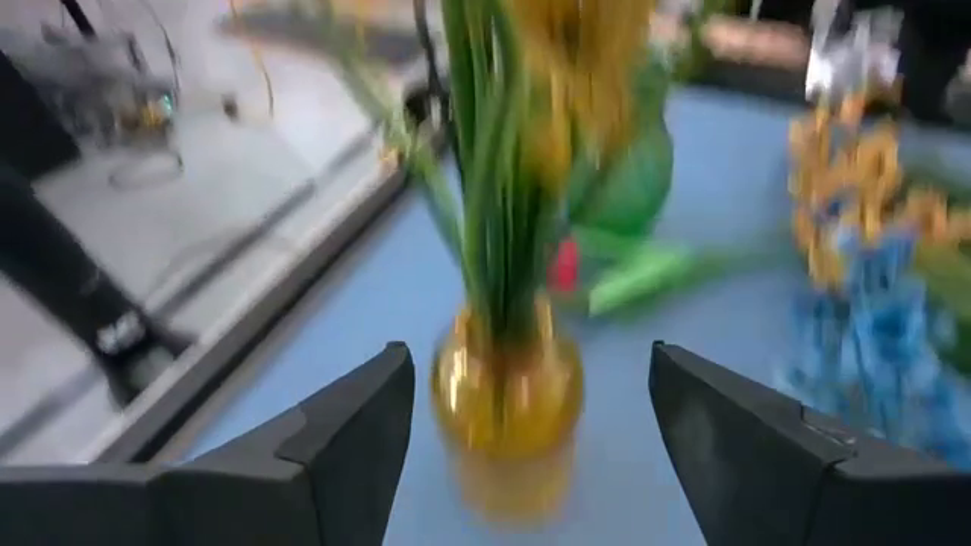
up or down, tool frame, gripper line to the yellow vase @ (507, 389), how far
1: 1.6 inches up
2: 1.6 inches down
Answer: 2: 1.6 inches down
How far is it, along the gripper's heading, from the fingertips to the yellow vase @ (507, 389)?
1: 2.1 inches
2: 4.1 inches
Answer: 1: 2.1 inches
